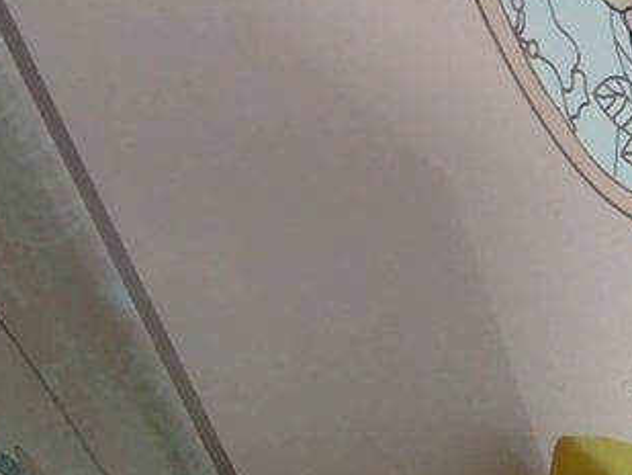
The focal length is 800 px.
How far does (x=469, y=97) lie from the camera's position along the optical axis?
0.098m

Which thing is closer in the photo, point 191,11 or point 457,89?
point 191,11

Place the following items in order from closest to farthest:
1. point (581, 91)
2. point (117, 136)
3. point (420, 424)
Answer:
point (117, 136)
point (420, 424)
point (581, 91)

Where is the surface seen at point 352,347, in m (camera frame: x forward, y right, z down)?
(0.082, 0.003, 0.011)

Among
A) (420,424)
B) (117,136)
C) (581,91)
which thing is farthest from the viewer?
(581,91)

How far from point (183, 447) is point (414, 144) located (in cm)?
4.3

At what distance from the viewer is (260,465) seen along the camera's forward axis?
7.3cm

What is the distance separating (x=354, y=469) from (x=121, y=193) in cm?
3.6

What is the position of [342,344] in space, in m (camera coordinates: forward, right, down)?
(0.081, 0.002, 0.011)

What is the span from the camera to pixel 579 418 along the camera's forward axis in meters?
0.105

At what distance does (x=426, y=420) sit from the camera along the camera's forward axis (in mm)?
88

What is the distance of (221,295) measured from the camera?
7.2 cm

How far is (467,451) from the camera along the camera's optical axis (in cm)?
9.2

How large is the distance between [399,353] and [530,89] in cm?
4.1

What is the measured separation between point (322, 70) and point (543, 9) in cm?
4.1

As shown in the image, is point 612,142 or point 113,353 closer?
point 113,353

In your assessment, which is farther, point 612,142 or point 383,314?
point 612,142

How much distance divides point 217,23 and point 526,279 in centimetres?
5.0

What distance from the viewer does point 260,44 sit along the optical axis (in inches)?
3.08

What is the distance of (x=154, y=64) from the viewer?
2.73 inches

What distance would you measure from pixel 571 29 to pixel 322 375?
0.209ft

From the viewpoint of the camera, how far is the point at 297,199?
80 millimetres

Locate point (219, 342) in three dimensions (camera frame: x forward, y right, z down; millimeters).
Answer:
(72, -9, 9)
